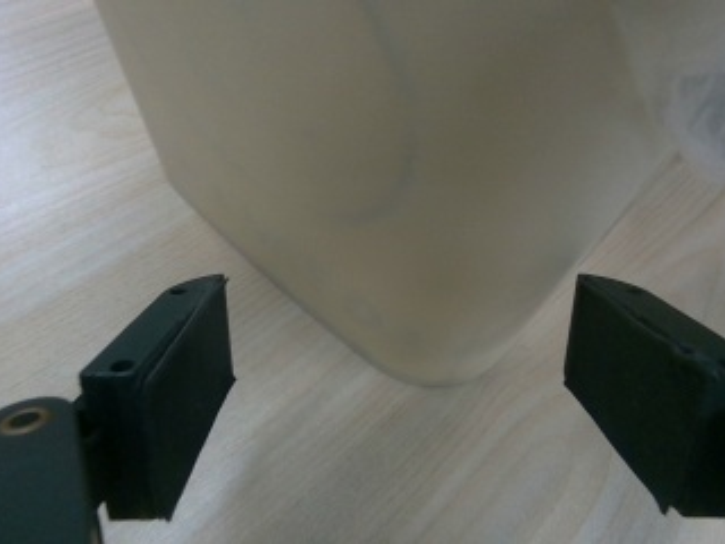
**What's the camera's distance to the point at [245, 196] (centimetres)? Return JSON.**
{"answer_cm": 12.7}

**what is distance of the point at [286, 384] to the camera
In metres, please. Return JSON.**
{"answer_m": 0.136}

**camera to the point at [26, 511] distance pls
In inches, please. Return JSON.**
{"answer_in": 1.9}

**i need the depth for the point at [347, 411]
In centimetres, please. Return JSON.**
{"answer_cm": 13.3}

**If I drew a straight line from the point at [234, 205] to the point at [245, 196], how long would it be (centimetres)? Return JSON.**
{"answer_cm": 0.5}

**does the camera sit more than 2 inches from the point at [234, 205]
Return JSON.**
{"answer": true}

